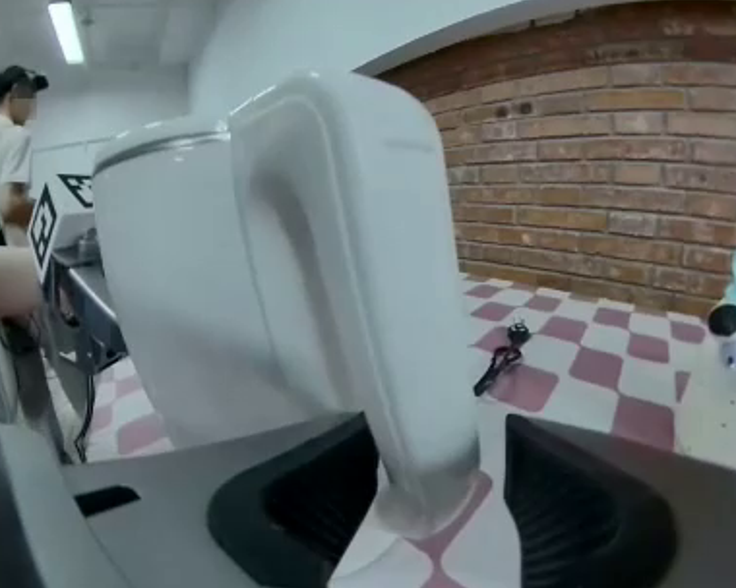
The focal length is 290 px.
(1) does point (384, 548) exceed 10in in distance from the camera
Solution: No
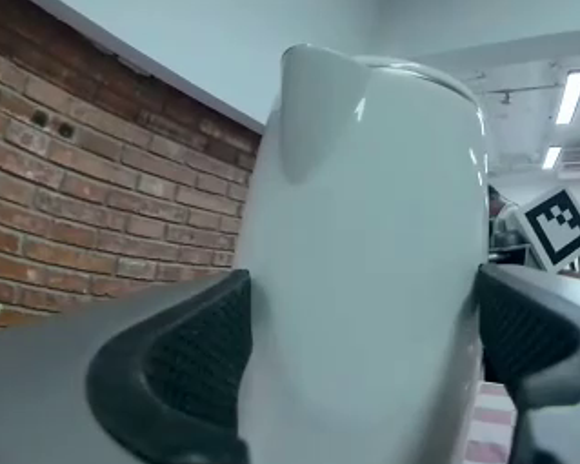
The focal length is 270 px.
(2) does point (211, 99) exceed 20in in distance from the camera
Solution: Yes
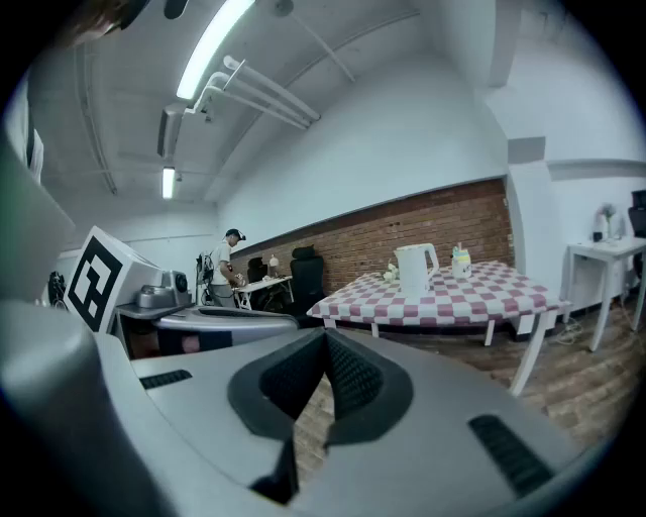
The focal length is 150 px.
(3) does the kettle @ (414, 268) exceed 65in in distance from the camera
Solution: No
